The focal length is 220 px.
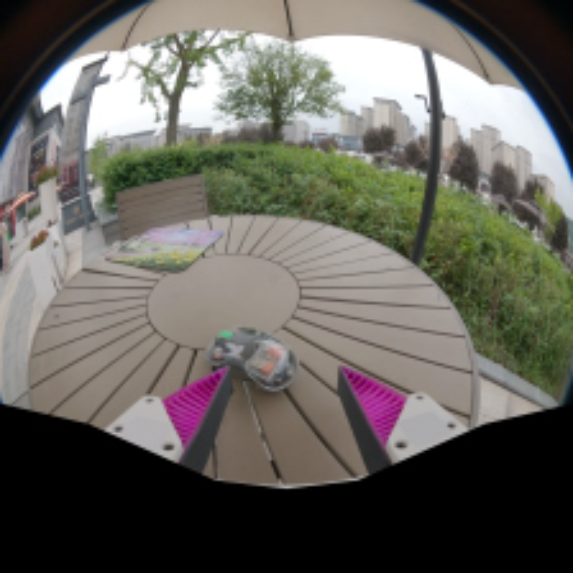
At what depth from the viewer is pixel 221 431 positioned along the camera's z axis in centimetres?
17.1

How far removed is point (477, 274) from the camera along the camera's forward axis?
1.218 metres

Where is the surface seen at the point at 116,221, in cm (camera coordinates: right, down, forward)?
(-235.7, -89.0, 231.5)

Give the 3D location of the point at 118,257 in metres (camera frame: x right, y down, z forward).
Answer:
(-0.417, -0.071, 0.436)

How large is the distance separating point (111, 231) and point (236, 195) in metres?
1.880

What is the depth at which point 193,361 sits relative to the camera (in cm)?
23.8

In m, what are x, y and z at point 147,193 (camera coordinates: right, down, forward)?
(-0.711, -0.471, 0.902)

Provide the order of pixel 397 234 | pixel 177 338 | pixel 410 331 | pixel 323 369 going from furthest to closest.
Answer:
pixel 397 234, pixel 410 331, pixel 177 338, pixel 323 369

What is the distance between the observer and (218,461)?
143 mm

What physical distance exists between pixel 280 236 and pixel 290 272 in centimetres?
17.7

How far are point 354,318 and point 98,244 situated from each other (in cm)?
365.3

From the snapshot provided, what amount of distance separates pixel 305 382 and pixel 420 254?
87.5 centimetres

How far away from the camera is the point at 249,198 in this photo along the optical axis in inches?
96.53

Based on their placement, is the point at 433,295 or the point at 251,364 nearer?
the point at 251,364

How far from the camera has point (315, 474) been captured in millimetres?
139

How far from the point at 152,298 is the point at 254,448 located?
28.4cm

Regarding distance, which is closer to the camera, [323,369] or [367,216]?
[323,369]

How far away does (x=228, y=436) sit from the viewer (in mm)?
168

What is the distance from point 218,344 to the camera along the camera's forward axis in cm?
23.0

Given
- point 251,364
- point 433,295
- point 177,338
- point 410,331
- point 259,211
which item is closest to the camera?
point 251,364

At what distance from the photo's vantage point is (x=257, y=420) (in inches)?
7.35

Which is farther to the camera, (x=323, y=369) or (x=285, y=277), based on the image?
(x=285, y=277)

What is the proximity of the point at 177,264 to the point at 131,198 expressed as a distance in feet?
2.687
